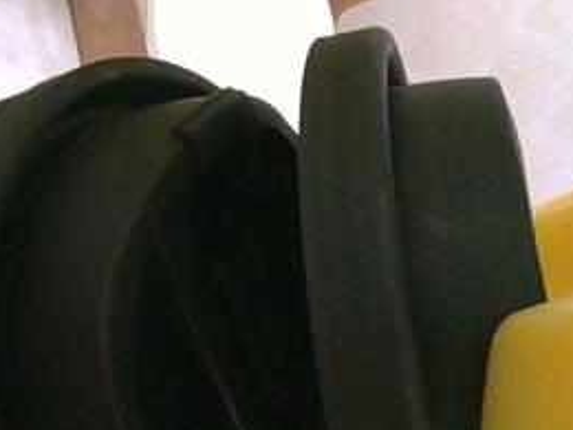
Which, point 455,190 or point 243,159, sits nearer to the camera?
point 455,190

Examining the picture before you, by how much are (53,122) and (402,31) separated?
51.2 cm

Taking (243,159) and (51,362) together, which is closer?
(51,362)

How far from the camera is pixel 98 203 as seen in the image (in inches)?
4.01

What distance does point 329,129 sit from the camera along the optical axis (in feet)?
0.306

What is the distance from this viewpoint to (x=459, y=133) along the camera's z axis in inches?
3.87

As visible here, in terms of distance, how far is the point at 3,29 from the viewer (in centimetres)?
24.5

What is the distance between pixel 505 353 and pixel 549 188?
1.721 feet

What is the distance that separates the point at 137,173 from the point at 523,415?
0.051 meters

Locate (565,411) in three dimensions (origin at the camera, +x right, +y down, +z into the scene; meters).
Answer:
(0.024, 0.017, 0.080)

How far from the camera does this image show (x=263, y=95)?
34.3 centimetres

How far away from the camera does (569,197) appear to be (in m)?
0.156

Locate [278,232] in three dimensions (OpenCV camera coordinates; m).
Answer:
(-0.001, 0.003, 0.121)

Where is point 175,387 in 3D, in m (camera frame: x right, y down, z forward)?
(-0.013, 0.021, 0.103)

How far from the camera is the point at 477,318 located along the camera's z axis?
8.8 cm

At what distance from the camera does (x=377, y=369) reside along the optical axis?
0.276ft

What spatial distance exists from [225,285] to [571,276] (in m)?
0.065

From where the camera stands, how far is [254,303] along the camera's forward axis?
4.60 inches
